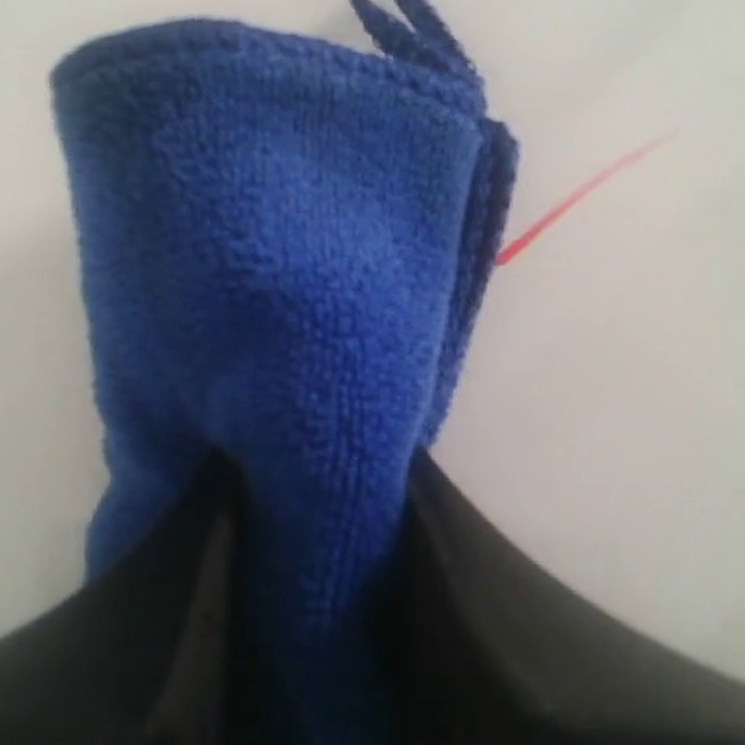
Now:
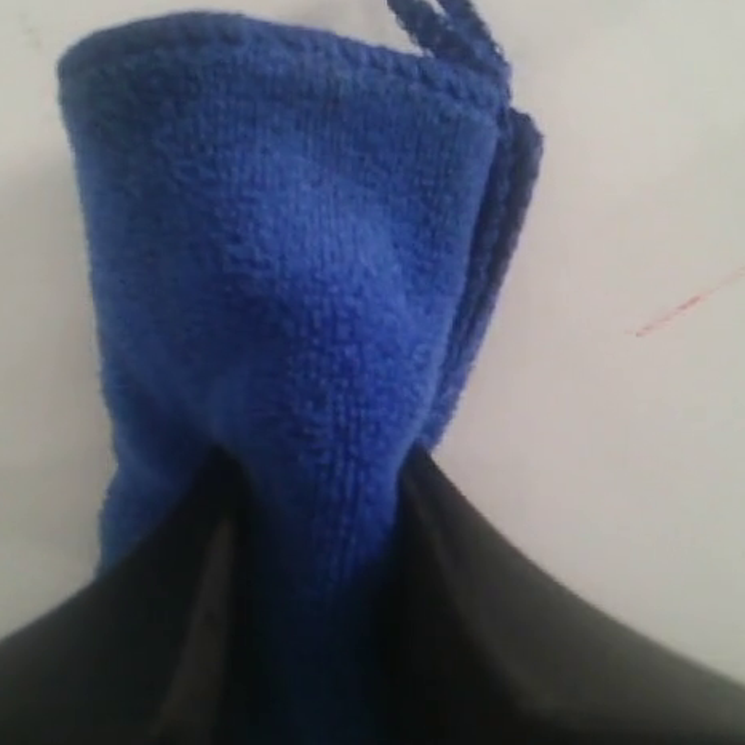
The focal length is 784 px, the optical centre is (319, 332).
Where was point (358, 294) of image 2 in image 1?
moved
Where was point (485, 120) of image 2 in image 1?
moved
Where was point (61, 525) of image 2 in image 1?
out of view
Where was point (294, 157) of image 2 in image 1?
moved
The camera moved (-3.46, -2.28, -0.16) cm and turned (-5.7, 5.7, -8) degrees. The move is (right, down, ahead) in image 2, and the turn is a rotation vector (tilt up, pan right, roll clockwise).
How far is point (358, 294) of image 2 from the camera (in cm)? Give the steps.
Match in image 1: it moved, so can't triangulate
Depth ≈ 9.8 cm
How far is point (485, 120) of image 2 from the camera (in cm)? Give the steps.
Match in image 1: it moved, so can't triangulate
Depth ≈ 10.7 cm
